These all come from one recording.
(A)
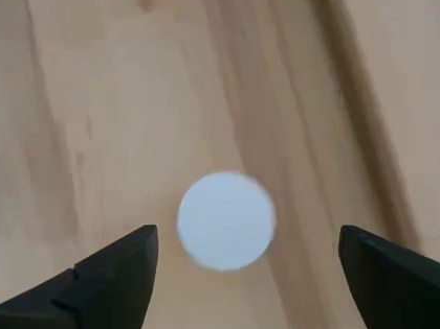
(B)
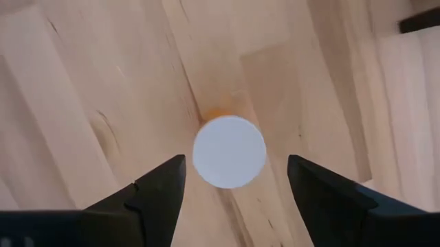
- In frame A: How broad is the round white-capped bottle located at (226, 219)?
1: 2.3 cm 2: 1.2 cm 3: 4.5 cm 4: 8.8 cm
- 3: 4.5 cm
